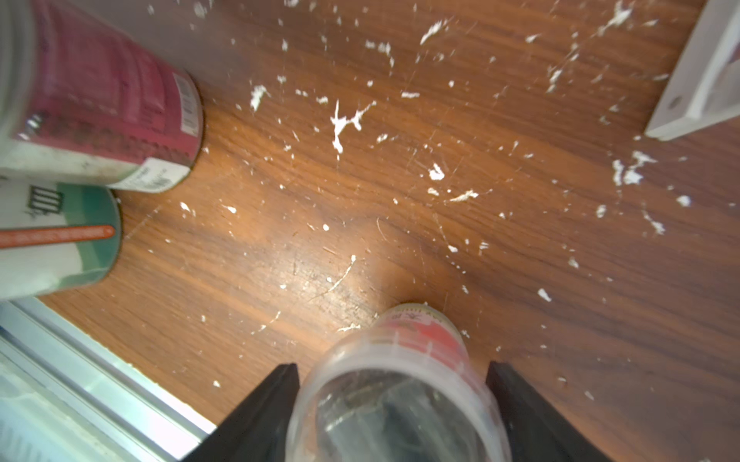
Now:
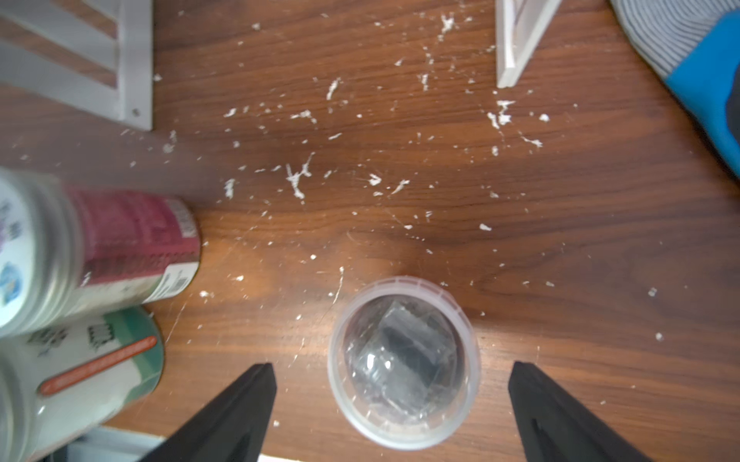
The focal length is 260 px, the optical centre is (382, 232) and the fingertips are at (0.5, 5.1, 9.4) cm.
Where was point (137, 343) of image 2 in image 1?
[88, 228]
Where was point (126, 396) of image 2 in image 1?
[59, 280]
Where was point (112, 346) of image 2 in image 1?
[55, 221]
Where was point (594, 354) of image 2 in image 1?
out of view
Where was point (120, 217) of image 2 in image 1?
[102, 70]
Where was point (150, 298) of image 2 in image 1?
[118, 185]
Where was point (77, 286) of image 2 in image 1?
[11, 135]
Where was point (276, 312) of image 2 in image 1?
[260, 268]
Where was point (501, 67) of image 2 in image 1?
[668, 109]
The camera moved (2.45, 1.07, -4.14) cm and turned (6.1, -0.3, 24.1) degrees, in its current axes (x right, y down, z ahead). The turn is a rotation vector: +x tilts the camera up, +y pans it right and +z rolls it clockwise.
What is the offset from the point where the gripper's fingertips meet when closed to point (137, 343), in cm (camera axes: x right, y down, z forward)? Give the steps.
In image 1: (88, 228)
Lens distortion: small, but non-square pixels can throw off triangulation
Depth by eye ≈ 20.7 cm
Right of the camera ≈ -19.8 cm
Down from the camera ≈ 8.3 cm
Offset = (right, down, depth) − fingertips = (-19.8, 8.3, 20.7) − (0.5, 5.1, 9.4) = (-20.3, 3.2, 11.3) cm
Between the fingers? no
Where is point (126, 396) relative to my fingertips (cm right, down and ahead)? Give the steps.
In image 1: (59, 280)
Lens distortion: small, but non-square pixels can throw off triangulation
Depth by eye ≈ 20.0 cm
Right of the camera ≈ -19.9 cm
Down from the camera ≈ 11.8 cm
Offset = (right, down, depth) − fingertips = (-19.9, 11.8, 20.0) − (0.5, 5.1, 9.4) = (-20.4, 6.7, 10.6) cm
Between the fingers? no
